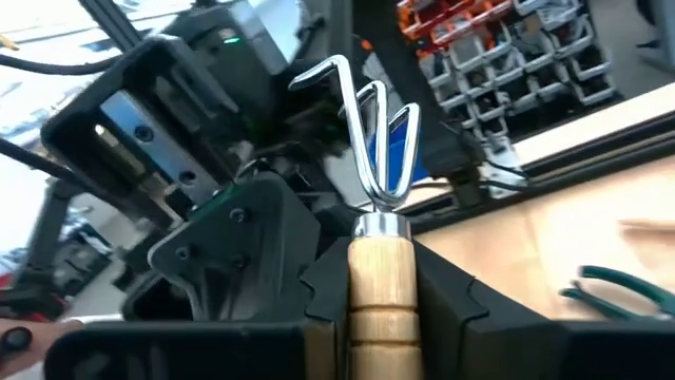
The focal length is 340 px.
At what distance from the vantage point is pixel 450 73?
1.993 m

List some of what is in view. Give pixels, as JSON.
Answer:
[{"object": "wooden-handled three-prong rake", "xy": [363, 126]}]

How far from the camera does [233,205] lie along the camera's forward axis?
4.66 inches

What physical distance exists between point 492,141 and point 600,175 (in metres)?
0.199

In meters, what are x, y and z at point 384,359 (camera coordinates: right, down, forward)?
(0.010, 0.036, 0.074)

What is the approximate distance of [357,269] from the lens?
0.266 ft

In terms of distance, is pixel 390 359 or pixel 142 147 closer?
pixel 390 359

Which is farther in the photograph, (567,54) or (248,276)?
(567,54)

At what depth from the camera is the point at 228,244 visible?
0.394 ft

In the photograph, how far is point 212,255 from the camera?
12.0 centimetres

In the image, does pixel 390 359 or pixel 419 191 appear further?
pixel 419 191

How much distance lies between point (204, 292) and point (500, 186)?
53.2cm

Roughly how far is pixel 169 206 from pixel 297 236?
2.13 inches

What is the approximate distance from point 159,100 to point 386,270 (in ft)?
0.320

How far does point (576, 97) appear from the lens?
1.777m

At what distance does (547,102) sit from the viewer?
6.137ft

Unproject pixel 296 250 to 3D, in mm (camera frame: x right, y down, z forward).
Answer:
(-15, 20, 118)

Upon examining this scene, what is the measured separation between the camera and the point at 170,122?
0.404 feet
